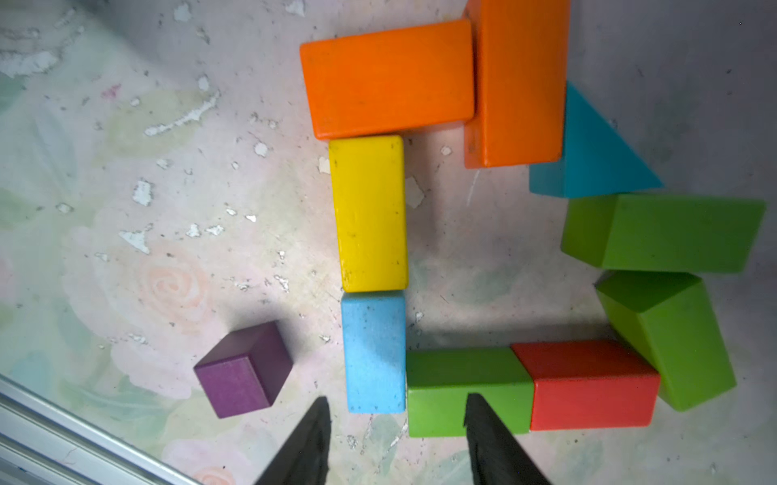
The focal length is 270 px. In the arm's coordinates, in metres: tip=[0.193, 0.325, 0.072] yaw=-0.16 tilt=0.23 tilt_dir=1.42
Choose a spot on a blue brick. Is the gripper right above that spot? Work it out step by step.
Blue brick: pixel (374, 353)
Where the gripper would land: (391, 349)
Gap right in the picture ≈ -0.008 m
Gap up in the picture ≈ -0.001 m
Picture right, in the arm's axes = (cos(yaw), sin(yaw)) = (cos(-0.16), sin(-0.16)) = (0.987, -0.159)
Picture up, in the arm's axes = (-sin(yaw), cos(yaw)) = (0.159, 0.987)
Move = gap right * picture right + gap up * picture up = -0.008 * (0.987, -0.159) + (-0.001) * (0.159, 0.987) = (-0.008, 0.000) m
Goal = tip + move = (0.193, 0.325) + (-0.008, 0.000) = (0.185, 0.325) m
Distance to move = sqrt((-0.008)^2 + 0.000^2) = 0.008 m
Lined up (within 0.02 m)? 0.008 < 0.02, so yes
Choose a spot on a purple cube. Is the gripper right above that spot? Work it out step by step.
Purple cube: pixel (244, 369)
Where the gripper would land: (391, 349)
Gap right in the picture ≈ -0.067 m
Gap up in the picture ≈ -0.009 m
Picture right, in the arm's axes = (cos(yaw), sin(yaw)) = (cos(-0.16), sin(-0.16)) = (0.987, -0.159)
Picture up, in the arm's axes = (-sin(yaw), cos(yaw)) = (0.159, 0.987)
Move = gap right * picture right + gap up * picture up = -0.067 * (0.987, -0.159) + (-0.009) * (0.159, 0.987) = (-0.068, 0.002) m
Goal = tip + move = (0.193, 0.325) + (-0.068, 0.002) = (0.125, 0.327) m
Distance to move = sqrt((-0.068)^2 + 0.002^2) = 0.068 m
Lined up (within 0.02 m)? 0.068 >= 0.02, so no
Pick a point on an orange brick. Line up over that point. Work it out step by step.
Orange brick: pixel (387, 80)
Where the gripper would land: (391, 349)
Gap right in the picture ≈ -0.002 m
Gap up in the picture ≈ 0.103 m
Picture right, in the arm's axes = (cos(yaw), sin(yaw)) = (cos(-0.16), sin(-0.16)) = (0.987, -0.159)
Picture up, in the arm's axes = (-sin(yaw), cos(yaw)) = (0.159, 0.987)
Move = gap right * picture right + gap up * picture up = -0.002 * (0.987, -0.159) + 0.103 * (0.159, 0.987) = (0.014, 0.102) m
Goal = tip + move = (0.193, 0.325) + (0.014, 0.102) = (0.207, 0.427) m
Distance to move = sqrt(0.014^2 + 0.102^2) = 0.103 m
Lined up before moving (within 0.02 m)? 0.103 >= 0.02, so no
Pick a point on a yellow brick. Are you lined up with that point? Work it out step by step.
Yellow brick: pixel (369, 214)
Where the gripper would land: (391, 349)
Gap right in the picture ≈ -0.009 m
Gap up in the picture ≈ 0.058 m
Picture right, in the arm's axes = (cos(yaw), sin(yaw)) = (cos(-0.16), sin(-0.16)) = (0.987, -0.159)
Picture up, in the arm's axes = (-sin(yaw), cos(yaw)) = (0.159, 0.987)
Move = gap right * picture right + gap up * picture up = -0.009 * (0.987, -0.159) + 0.058 * (0.159, 0.987) = (0.000, 0.059) m
Goal = tip + move = (0.193, 0.325) + (0.000, 0.059) = (0.193, 0.384) m
Distance to move = sqrt(0.000^2 + 0.059^2) = 0.059 m
Lined up (within 0.02 m)? 0.059 >= 0.02, so no
